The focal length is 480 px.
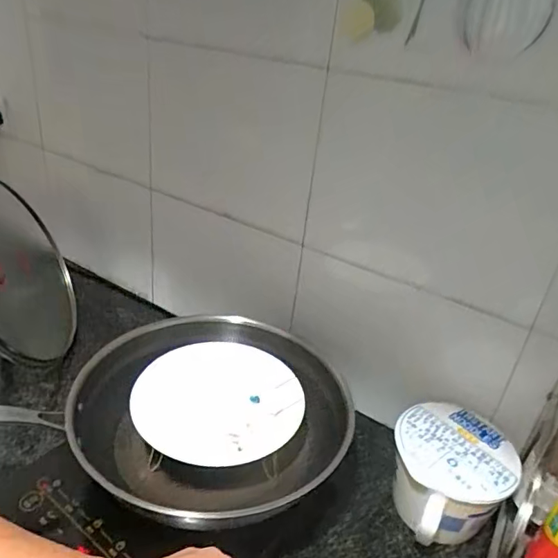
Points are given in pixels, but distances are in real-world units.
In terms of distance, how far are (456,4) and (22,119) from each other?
91.2 centimetres

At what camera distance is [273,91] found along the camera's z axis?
32.85 inches

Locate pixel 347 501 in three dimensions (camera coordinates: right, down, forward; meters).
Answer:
(0.091, 0.295, 0.632)

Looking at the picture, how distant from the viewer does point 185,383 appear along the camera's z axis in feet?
1.973

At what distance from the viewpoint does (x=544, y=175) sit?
76.1 centimetres

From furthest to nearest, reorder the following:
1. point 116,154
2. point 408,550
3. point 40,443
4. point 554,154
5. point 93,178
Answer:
point 93,178 → point 116,154 → point 554,154 → point 40,443 → point 408,550

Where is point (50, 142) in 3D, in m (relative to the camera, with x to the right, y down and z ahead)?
(-0.493, -0.294, 1.028)

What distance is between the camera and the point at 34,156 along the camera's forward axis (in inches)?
43.37

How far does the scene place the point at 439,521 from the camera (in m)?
0.533

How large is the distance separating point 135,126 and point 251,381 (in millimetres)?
425

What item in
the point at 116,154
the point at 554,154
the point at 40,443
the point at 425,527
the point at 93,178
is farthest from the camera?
the point at 93,178

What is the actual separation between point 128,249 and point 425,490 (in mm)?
840

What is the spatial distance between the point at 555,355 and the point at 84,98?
824 millimetres

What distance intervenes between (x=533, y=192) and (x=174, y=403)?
667 millimetres

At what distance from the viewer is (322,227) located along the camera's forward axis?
1047 millimetres

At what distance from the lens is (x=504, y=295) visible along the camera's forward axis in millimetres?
1032

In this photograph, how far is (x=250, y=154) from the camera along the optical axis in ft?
3.697

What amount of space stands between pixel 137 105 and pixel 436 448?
59.7 centimetres

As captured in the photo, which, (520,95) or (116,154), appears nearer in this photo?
(520,95)

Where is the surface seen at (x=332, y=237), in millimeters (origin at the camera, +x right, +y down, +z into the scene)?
(124, -95, 1098)

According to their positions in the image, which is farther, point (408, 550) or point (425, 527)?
point (408, 550)

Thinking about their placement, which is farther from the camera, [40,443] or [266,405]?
[40,443]

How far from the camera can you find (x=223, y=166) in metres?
1.123
